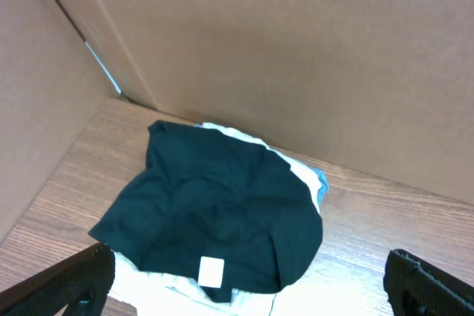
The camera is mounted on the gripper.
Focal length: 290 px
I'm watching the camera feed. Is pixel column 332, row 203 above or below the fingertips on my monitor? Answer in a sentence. In the 2D image, pixel column 332, row 203 is above the fingertips.
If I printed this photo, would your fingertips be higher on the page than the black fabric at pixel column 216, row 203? No.
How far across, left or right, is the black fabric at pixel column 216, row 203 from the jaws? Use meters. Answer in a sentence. To line the gripper up with the black fabric at pixel column 216, row 203, it needs to move 0.046 m to the left.
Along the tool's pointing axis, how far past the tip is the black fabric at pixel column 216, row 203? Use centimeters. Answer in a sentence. Along where the gripper points, the separation between its tips and the black fabric at pixel column 216, row 203 is 24.3 cm.
